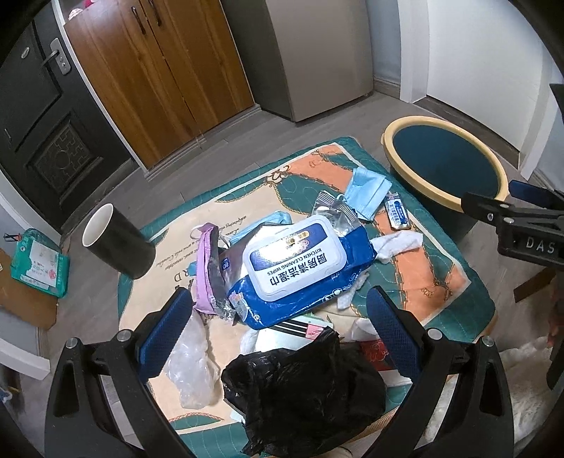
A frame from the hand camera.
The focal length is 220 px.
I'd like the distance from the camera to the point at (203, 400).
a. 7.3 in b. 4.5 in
a
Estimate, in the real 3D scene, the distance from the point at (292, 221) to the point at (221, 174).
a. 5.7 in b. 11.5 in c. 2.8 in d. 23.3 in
d
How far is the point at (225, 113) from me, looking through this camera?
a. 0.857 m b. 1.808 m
a
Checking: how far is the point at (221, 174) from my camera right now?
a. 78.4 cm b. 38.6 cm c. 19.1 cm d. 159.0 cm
a
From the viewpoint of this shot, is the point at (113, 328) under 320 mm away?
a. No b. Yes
a
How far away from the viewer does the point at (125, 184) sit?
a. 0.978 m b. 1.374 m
a
